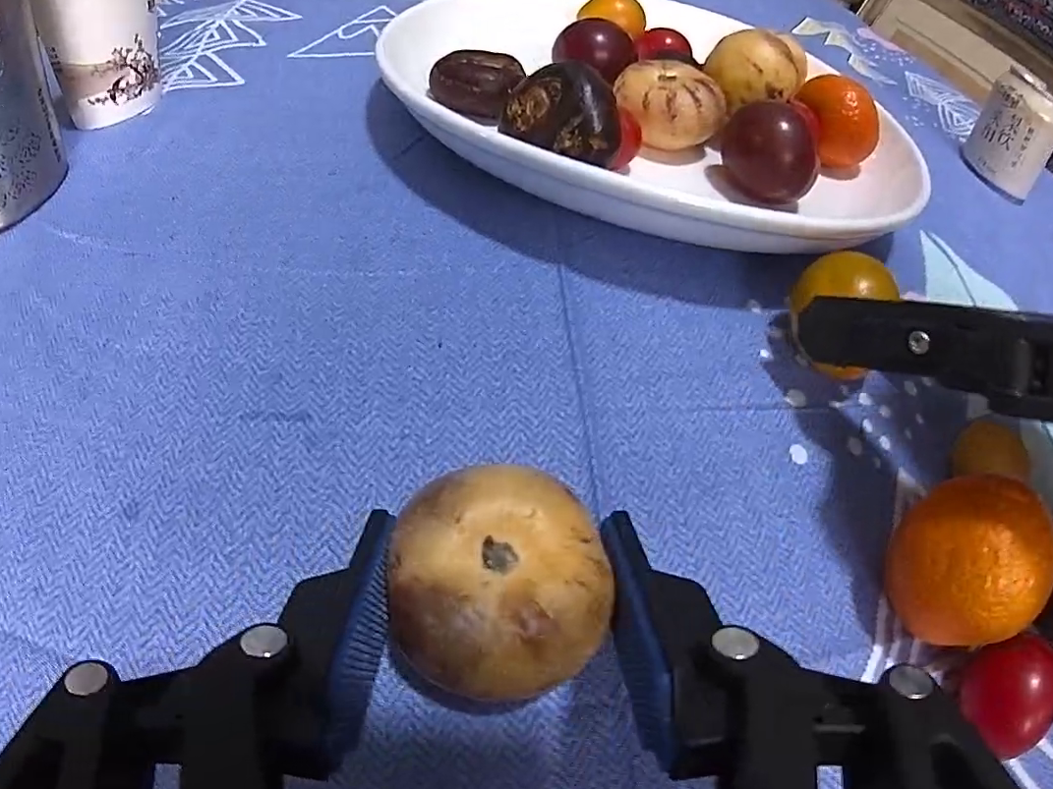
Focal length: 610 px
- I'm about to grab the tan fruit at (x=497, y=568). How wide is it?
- Just about 4.0 cm.
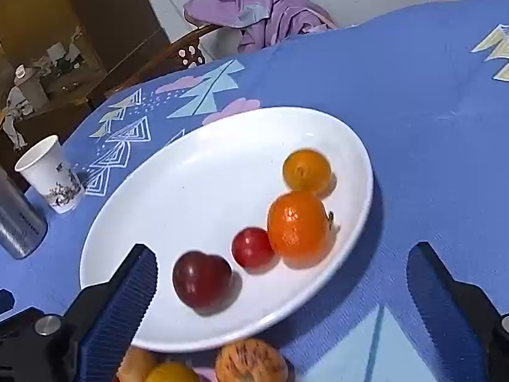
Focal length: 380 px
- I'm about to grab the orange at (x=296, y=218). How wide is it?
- Just about 3.9 cm.
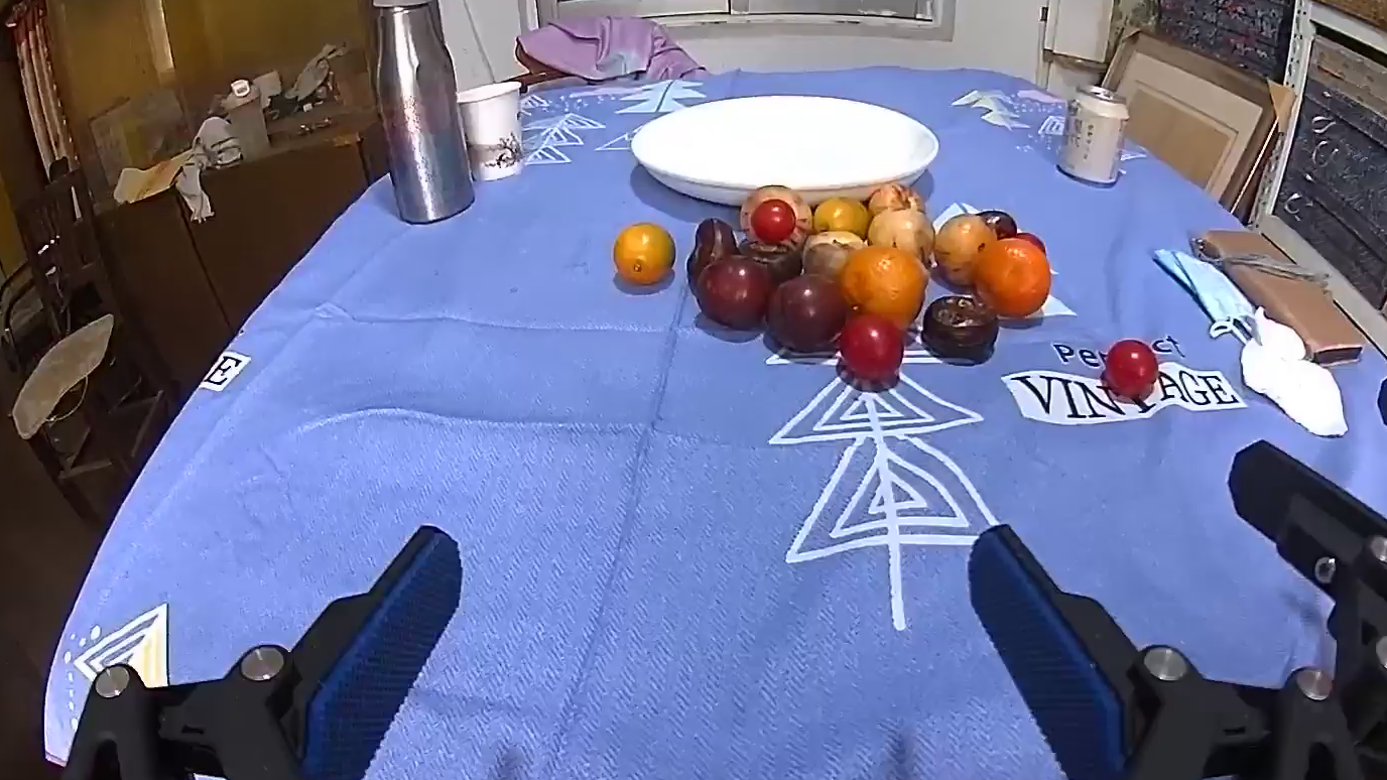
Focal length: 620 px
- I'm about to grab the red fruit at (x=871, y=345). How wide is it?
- Just about 3.2 cm.
